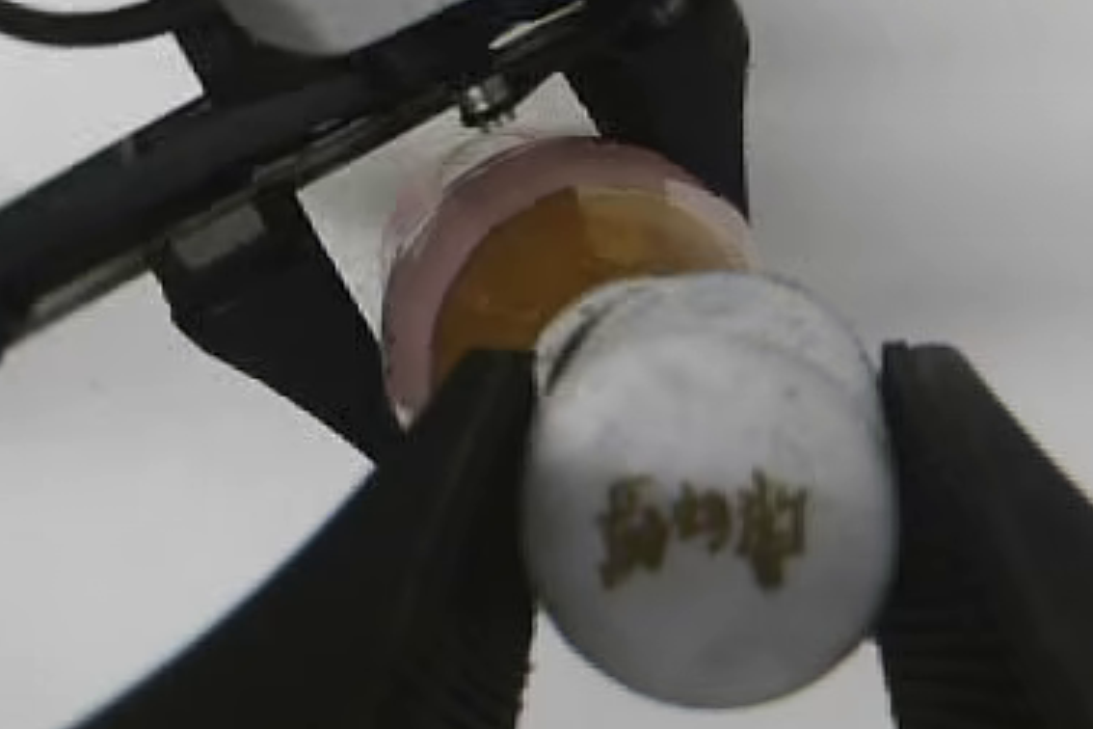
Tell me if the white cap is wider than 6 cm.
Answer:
no
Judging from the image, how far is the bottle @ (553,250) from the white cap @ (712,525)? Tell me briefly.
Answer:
Best guess: 9.5 cm.
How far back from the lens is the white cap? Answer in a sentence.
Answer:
That's 9.6 cm.
